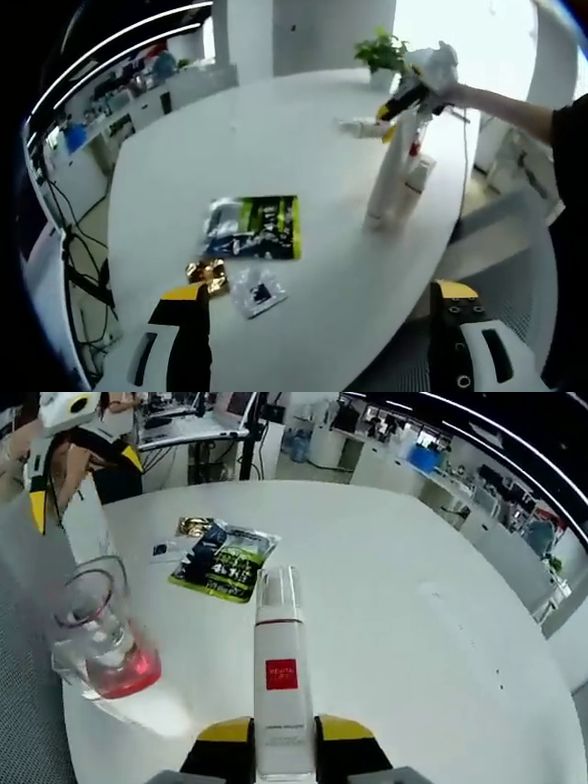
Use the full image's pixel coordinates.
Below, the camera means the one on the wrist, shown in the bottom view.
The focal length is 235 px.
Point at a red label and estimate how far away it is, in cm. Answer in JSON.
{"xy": [281, 682], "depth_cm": 10.8}
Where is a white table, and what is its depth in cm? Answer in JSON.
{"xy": [402, 603], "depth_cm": 34.7}
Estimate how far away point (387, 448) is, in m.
2.099
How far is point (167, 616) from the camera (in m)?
0.246
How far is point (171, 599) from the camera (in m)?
0.262
